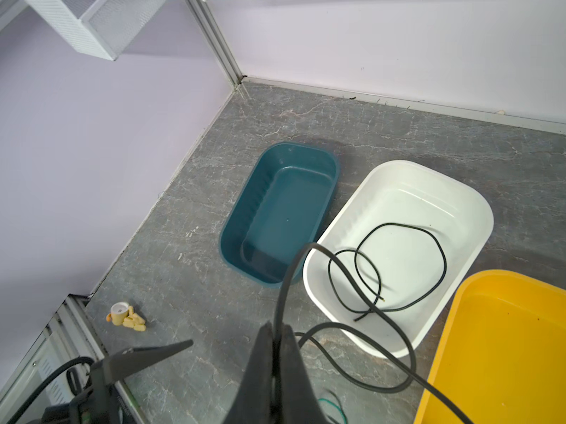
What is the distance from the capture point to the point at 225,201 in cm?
54.1

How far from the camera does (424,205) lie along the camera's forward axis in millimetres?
391

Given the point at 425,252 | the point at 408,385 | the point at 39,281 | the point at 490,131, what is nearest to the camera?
the point at 408,385

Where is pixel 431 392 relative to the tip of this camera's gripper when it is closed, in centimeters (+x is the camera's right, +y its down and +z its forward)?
(15.9, 12.9, 16.6)

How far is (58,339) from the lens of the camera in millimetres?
544

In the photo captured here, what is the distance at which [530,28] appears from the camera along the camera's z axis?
0.324 m

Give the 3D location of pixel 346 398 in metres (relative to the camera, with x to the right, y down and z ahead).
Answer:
(0.086, 0.238, 0.338)

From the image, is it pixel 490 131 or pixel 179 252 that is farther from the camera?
pixel 179 252

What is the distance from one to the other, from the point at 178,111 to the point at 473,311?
72.9cm

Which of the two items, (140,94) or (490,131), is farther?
(140,94)

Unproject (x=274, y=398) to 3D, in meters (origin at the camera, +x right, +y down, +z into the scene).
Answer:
(-0.002, 0.048, 0.067)

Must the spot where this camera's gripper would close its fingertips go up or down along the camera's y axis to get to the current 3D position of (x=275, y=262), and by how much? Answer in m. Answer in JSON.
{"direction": "down", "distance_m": 0.039}

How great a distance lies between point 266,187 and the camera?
1.637 feet

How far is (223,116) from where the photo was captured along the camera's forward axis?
2.181 feet

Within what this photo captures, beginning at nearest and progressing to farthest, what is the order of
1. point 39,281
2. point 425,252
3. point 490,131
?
point 425,252 < point 490,131 < point 39,281

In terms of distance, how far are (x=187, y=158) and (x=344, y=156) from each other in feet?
1.378

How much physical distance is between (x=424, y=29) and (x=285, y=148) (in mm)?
287

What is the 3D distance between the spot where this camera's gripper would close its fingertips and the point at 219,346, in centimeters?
38.3

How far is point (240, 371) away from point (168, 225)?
1.135 ft

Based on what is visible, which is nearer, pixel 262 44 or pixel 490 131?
pixel 490 131

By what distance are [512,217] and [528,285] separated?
11.9 centimetres

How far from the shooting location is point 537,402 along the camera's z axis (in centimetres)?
28.1

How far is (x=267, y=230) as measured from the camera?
47.2cm

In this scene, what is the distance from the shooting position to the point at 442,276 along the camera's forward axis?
32.6cm

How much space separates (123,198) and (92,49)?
1.080 ft

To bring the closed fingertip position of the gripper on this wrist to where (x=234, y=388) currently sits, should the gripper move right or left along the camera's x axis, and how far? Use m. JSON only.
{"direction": "left", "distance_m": 0.074}

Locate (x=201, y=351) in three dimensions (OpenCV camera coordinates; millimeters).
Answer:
(-147, 233, 428)
